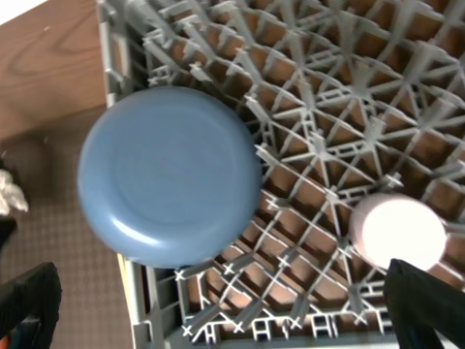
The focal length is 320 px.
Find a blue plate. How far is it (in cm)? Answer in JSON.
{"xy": [168, 174], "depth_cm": 30.1}
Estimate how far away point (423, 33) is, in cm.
34.3
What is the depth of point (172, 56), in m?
0.41
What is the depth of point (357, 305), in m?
0.30
